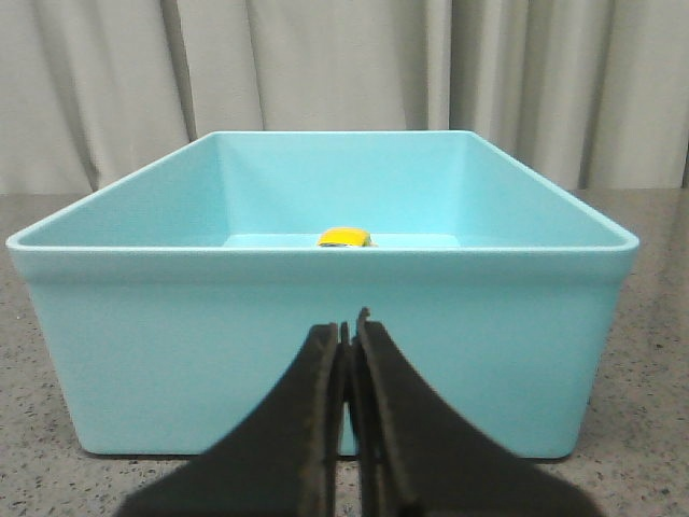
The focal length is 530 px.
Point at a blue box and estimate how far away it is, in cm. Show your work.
Location: (180, 282)
Edges: (30, 289), (616, 295)
Apparent size = sqrt((616 - 30)^2 + (295 - 289)^2) = 586 px
True size ≈ 21.7 cm
Distance from the camera = focal length * true size / apparent size = 530 * 21.7 / 586 = 19.6 cm
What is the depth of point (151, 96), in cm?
64.1
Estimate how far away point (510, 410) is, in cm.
21.6
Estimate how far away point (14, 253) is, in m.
0.193
